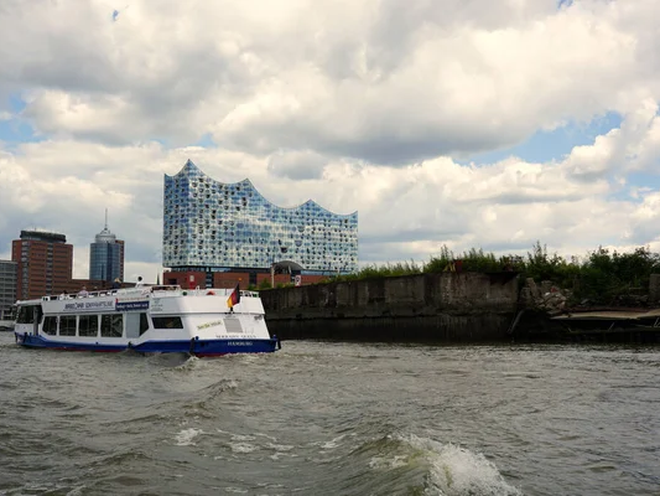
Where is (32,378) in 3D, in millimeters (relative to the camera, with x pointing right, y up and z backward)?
(-9698, -4267, -21378)

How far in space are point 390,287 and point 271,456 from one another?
35771 millimetres

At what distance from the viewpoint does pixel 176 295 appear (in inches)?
1124

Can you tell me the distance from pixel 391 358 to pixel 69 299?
19.9 metres

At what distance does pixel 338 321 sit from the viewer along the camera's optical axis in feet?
168

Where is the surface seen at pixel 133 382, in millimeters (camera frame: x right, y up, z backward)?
(-6036, -4122, -20092)

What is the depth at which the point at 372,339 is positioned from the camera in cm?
4610

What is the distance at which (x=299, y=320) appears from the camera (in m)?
58.0

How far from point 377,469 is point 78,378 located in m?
15.4

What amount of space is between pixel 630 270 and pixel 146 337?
3183 centimetres

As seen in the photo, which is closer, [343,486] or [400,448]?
[343,486]

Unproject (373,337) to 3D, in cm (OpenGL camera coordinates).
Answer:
(304, -629, -4595)

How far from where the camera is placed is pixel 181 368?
2369 centimetres

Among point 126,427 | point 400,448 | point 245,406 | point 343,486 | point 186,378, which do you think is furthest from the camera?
point 186,378

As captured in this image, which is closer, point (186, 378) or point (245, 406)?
point (245, 406)

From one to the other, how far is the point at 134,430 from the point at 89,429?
952 millimetres

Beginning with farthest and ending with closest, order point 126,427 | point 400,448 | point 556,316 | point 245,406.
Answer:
point 556,316, point 245,406, point 126,427, point 400,448

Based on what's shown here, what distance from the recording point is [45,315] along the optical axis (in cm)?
3920

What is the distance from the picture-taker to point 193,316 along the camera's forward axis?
2787cm

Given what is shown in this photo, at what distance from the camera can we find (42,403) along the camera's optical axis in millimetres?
15504

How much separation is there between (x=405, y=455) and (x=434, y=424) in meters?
2.84

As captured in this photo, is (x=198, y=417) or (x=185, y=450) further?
(x=198, y=417)

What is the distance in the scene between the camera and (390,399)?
598 inches
